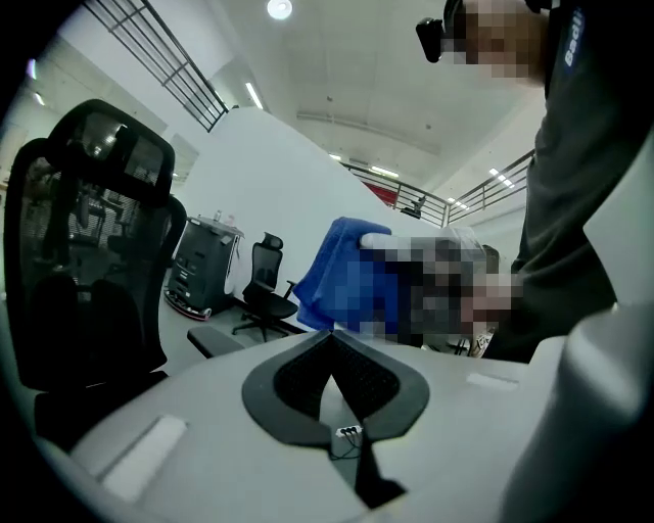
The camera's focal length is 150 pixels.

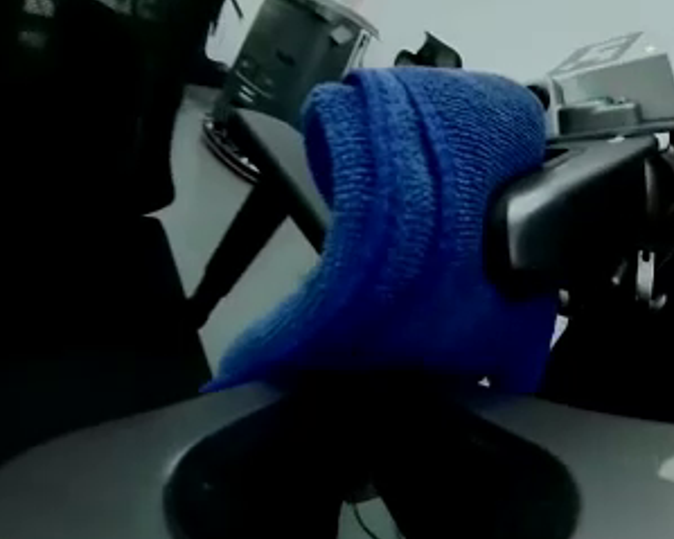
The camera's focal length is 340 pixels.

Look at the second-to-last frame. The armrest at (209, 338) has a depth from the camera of 0.3 metres.
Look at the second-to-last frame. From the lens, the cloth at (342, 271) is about 0.2 metres away.
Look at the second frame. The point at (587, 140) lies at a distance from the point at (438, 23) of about 2.1 metres.
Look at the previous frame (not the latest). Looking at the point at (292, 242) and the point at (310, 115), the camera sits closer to the point at (292, 242).
